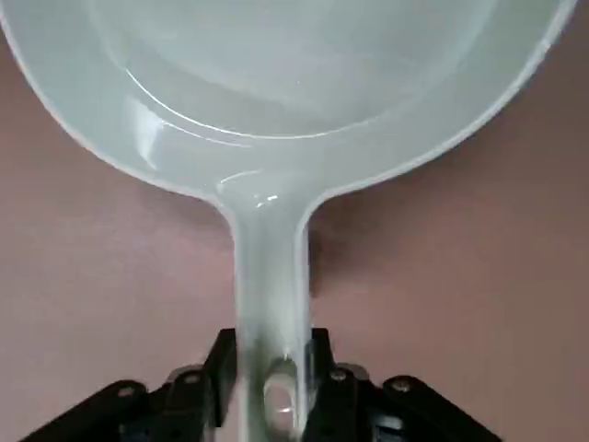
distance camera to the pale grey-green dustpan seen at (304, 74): 17.9 cm
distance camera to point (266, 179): 16.1 cm
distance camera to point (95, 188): 21.2 cm
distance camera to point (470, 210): 21.6 cm
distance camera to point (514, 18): 13.9 cm
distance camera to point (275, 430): 14.1 cm
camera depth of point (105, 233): 22.3 cm
